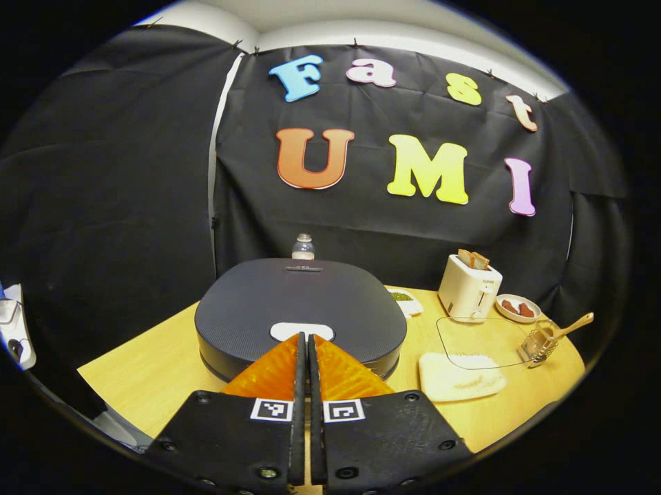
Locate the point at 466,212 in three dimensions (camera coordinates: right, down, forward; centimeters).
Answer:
(56.6, -16.6, 77.6)

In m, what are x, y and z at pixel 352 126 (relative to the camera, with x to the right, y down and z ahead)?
(0.100, -0.567, 0.782)

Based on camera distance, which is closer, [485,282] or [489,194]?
[485,282]

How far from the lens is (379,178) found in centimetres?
81.4

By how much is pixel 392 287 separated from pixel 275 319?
2.066ft

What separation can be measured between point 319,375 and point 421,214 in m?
0.839

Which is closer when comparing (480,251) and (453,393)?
(453,393)

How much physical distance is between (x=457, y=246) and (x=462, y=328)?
1.460 feet

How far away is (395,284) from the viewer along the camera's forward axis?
87.3cm

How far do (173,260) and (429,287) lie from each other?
1095mm

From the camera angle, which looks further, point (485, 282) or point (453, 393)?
point (485, 282)

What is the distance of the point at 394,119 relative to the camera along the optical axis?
0.754m

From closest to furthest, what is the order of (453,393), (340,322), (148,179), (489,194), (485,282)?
(340,322), (453,393), (485,282), (148,179), (489,194)

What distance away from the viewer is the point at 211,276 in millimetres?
935

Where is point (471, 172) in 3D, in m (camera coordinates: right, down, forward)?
(0.610, -0.363, 0.745)

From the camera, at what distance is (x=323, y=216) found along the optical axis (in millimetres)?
861

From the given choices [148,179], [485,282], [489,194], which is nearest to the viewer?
[485,282]

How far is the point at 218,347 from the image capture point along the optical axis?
13.7cm

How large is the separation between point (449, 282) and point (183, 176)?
1.078 m

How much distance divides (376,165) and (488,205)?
0.521 metres

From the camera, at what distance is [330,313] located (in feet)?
0.681

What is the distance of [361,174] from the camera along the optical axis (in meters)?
0.819

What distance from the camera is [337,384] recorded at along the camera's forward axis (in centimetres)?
8.2
